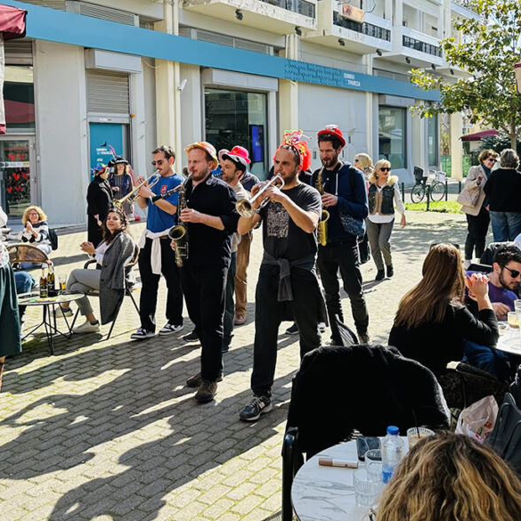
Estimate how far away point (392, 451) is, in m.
2.85
